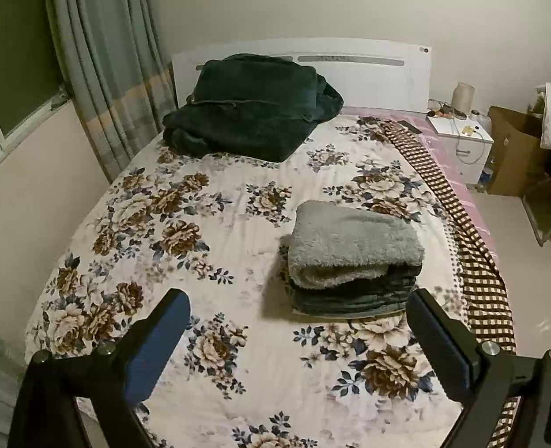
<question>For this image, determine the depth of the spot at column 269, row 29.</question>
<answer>It's about 49.0 in away.</answer>
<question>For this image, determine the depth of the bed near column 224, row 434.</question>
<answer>It's about 18.3 in away.</answer>
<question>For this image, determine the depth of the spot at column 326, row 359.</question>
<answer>It's about 22.3 in away.</answer>
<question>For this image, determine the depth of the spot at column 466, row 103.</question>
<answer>It's about 47.9 in away.</answer>
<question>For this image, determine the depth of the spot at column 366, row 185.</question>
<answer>It's about 35.1 in away.</answer>
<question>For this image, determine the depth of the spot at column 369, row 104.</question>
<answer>It's about 54.4 in away.</answer>
